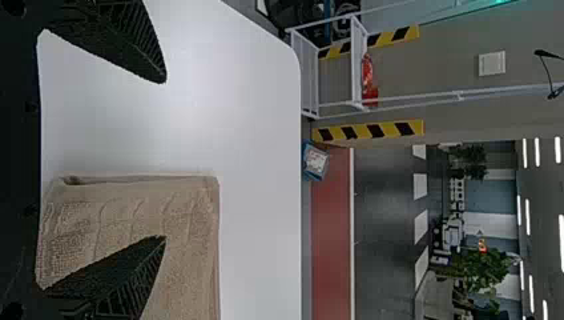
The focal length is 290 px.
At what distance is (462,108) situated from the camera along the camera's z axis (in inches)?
66.09

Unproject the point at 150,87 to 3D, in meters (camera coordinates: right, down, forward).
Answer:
(-0.128, -0.069, 0.280)

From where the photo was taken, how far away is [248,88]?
0.393 meters

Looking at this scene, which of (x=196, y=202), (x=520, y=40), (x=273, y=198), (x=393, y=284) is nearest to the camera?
(x=196, y=202)

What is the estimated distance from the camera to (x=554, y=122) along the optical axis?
1480 mm

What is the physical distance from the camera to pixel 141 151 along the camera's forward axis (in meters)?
0.269

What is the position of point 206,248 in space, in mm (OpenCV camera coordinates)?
(-81, 96, 308)

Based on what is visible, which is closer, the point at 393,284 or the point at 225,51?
the point at 225,51

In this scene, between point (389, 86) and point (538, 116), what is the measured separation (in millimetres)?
804

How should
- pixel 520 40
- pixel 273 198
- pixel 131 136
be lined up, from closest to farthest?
pixel 131 136
pixel 273 198
pixel 520 40

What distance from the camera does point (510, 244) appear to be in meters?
10.960

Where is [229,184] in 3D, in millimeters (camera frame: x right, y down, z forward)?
(-66, 32, 361)

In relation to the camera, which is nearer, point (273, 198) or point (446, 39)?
point (273, 198)

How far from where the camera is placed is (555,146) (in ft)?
21.776

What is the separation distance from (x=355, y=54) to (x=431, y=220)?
774.5cm

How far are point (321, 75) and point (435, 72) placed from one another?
790 millimetres

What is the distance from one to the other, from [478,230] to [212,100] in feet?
46.164

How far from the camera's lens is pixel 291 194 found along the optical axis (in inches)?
18.69

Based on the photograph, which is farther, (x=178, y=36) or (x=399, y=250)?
(x=399, y=250)

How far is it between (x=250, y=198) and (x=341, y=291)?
271.3 cm

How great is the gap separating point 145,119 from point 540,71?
6.442 feet

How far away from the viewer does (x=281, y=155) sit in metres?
0.455

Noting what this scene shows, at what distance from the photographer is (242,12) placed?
164.9 cm
